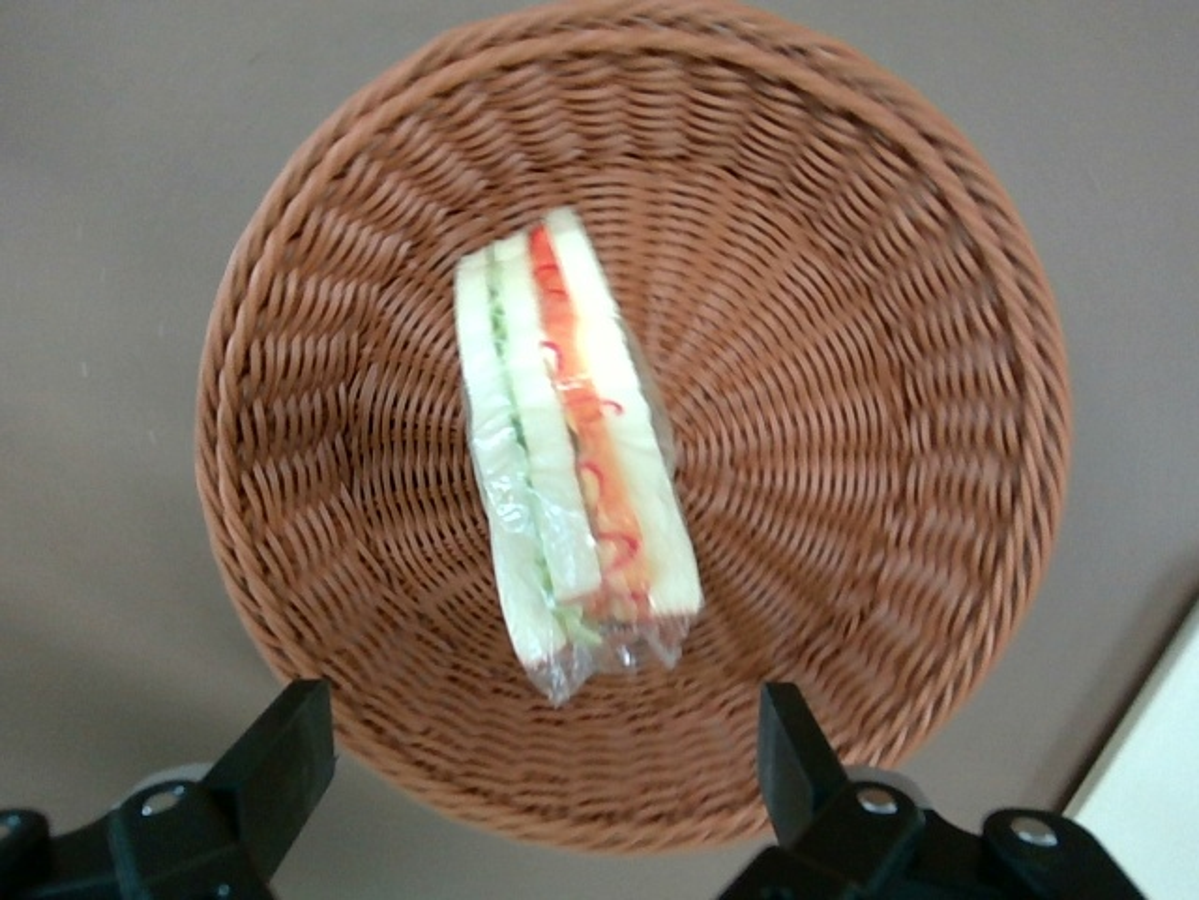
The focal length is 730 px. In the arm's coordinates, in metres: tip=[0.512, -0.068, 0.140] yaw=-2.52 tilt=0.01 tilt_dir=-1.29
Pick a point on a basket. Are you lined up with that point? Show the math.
Basket: at (821, 263)
Where the gripper would land: (553, 671)
Offset right in the image ≈ 0.094 m
Offset up in the image ≈ 0.106 m
Image right, in the arm's axes = (cos(yaw), sin(yaw)) = (cos(-2.52), sin(-2.52)) = (-0.813, -0.582)
Image up, in the arm's axes = (-sin(yaw), cos(yaw)) = (0.582, -0.813)
Move = offset right × image right + offset up × image up = 0.094 × (-0.813, -0.582) + 0.106 × (0.582, -0.813) = (-0.015, -0.141) m
Goal = tip + move = (0.512, -0.068) + (-0.015, -0.141) = (0.497, -0.209) m
Length of the move = √((-0.015)² + (-0.141)²) = 0.142 m
Lined up (within 0.02 m)? 0.142 ≥ 0.02, so no
